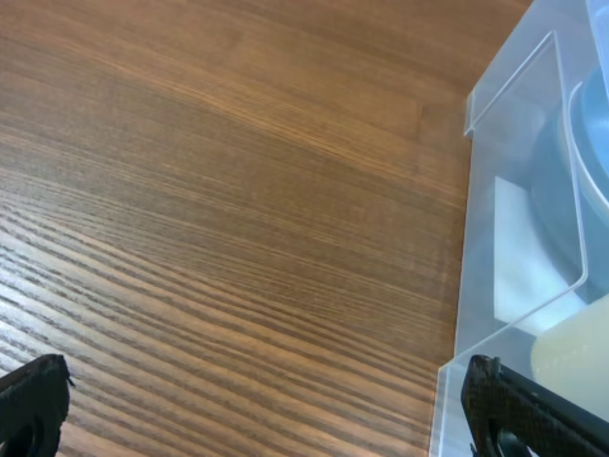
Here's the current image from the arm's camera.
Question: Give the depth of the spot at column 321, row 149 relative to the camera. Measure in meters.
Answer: Roughly 0.291 meters

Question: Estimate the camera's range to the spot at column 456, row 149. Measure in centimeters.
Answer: Roughly 33.5 centimeters

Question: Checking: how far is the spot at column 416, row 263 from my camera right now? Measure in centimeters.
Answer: Roughly 26.3 centimeters

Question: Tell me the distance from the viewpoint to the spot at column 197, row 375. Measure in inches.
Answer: Roughly 7.4 inches

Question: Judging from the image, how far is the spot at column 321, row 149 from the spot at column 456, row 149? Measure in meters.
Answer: Roughly 0.116 meters

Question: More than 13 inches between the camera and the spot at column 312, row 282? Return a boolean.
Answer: False

